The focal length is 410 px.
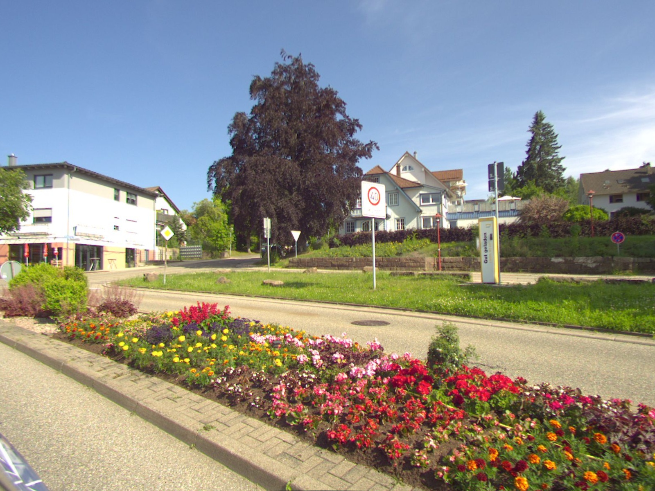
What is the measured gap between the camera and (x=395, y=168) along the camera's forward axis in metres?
62.7

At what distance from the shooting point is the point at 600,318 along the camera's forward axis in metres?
7.57

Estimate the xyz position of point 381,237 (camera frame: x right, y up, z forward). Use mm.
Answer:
(5565, 850, 41951)

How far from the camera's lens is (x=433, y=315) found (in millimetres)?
9325

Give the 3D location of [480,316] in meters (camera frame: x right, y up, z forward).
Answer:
(3.24, -1.47, 8.67)

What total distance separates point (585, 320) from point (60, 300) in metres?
9.73

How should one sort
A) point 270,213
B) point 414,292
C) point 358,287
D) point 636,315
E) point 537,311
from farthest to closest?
point 270,213 → point 358,287 → point 414,292 → point 537,311 → point 636,315

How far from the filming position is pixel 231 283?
16.2 meters

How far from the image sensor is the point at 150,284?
58.9ft

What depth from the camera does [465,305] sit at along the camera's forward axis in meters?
9.41

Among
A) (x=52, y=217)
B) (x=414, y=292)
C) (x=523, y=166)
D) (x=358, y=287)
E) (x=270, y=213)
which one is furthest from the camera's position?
(x=523, y=166)

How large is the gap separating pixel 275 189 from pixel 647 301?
2519 cm

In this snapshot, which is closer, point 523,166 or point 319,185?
point 319,185

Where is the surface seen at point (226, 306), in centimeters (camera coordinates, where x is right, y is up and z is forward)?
(-293, -173, 1187)

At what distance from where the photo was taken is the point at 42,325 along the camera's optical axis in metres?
7.52

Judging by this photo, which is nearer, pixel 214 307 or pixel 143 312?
pixel 143 312

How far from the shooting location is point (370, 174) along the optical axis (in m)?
47.1

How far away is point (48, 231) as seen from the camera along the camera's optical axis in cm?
3417

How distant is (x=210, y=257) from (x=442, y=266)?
32.9m

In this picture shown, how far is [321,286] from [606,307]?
8.18 m

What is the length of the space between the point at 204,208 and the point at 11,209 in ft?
88.1

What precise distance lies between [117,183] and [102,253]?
6.85m
